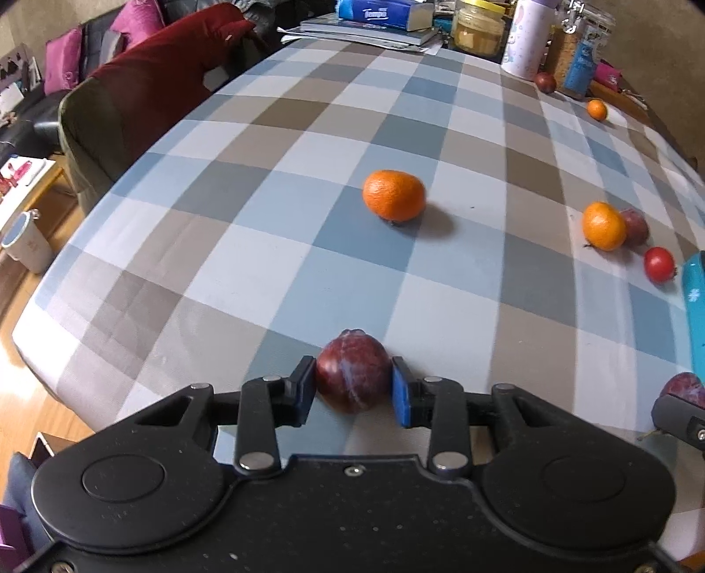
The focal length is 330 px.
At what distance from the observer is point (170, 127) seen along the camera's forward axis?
0.356 metres

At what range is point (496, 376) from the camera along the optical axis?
174 mm

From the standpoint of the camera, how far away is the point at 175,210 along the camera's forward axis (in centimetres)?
23.3

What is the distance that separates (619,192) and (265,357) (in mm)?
403

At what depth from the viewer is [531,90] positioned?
404mm

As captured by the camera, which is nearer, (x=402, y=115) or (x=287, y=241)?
(x=287, y=241)

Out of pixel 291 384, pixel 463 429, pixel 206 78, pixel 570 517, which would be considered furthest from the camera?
pixel 206 78

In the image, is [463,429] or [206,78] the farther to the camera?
[206,78]

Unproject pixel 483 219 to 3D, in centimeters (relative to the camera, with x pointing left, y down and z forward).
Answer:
(-9.9, -5.2, 23.7)

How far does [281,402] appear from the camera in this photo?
0.103 meters

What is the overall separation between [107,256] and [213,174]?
0.115m

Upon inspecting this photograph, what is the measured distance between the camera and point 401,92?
345 mm

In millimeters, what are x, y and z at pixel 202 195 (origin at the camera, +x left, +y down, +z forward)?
(126, -75, 242)

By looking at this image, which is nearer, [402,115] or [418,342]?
[418,342]

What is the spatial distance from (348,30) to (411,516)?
2.182 ft

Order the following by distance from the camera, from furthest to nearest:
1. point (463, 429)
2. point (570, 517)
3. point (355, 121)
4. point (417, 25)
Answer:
point (417, 25)
point (355, 121)
point (463, 429)
point (570, 517)

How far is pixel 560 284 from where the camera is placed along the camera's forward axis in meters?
0.209

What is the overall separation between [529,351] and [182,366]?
0.210m

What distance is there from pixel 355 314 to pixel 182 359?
108mm

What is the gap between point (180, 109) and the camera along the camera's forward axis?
0.370m

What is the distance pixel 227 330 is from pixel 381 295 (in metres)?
0.095

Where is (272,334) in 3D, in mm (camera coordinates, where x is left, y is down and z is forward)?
(48, 27, 184)

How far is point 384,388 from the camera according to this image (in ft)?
0.449
